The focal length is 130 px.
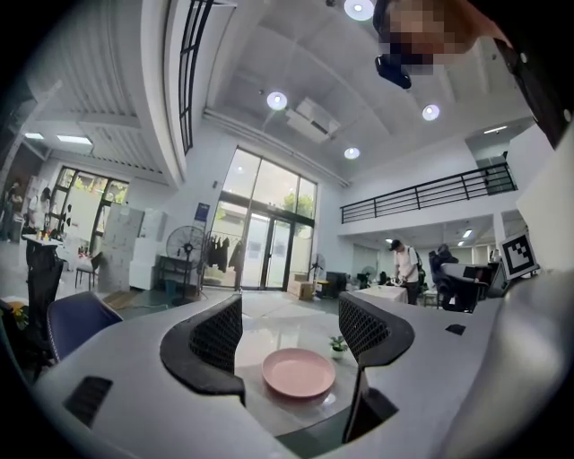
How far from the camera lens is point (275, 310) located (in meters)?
2.595

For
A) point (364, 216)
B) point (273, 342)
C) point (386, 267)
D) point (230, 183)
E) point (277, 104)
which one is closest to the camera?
point (273, 342)

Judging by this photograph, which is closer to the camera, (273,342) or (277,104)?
(273,342)

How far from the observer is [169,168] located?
193.9cm

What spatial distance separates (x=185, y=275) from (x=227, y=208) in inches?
84.63

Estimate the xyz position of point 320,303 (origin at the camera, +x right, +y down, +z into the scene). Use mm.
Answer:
(793, 2051, 3431)

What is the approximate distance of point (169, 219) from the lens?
102.38 inches

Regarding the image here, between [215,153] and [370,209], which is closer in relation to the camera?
[215,153]

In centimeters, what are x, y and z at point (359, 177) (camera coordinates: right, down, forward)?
(299.8, -231.4, 549.6)

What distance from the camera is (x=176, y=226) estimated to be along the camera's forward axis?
8.815ft

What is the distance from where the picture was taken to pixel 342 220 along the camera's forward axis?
5.833 meters

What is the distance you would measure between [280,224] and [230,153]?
2786mm

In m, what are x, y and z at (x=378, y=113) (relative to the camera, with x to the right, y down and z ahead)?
(2.972, -3.953, 3.329)

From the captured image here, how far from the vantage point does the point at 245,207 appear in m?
3.949

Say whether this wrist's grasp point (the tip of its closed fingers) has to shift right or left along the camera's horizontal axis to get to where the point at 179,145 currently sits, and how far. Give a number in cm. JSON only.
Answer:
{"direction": "left", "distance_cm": 199.5}

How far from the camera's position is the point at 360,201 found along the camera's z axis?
5.068 metres

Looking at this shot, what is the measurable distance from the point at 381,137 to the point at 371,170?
1411mm

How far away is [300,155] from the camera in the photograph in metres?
4.549

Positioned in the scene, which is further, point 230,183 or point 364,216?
point 364,216

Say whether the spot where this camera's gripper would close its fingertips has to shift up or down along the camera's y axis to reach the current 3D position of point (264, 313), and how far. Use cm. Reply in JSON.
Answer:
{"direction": "down", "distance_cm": 159.2}

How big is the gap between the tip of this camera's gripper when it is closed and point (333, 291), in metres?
4.778

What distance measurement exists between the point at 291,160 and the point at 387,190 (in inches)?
146.95

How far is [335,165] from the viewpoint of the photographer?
6.003m

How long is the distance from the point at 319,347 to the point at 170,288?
3.058m

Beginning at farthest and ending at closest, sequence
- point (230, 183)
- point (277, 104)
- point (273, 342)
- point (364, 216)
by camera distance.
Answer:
point (364, 216)
point (230, 183)
point (277, 104)
point (273, 342)

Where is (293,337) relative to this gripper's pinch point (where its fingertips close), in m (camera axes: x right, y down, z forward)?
(0.002, 0.504, 0.480)

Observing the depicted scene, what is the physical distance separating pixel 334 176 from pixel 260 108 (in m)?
3.837
